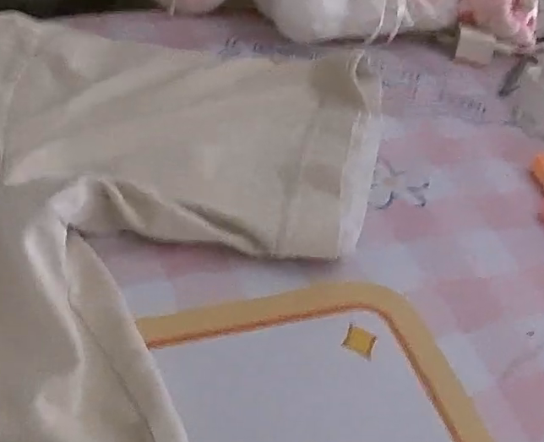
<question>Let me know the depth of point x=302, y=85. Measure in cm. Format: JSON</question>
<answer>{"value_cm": 37.1}</answer>
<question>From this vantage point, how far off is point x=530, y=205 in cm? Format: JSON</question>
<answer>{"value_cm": 31.6}</answer>
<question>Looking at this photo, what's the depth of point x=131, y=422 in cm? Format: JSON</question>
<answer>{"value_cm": 17.2}</answer>
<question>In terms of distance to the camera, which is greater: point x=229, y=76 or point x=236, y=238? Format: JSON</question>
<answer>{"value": "point x=229, y=76"}</answer>
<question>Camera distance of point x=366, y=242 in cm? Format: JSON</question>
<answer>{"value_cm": 27.1}</answer>
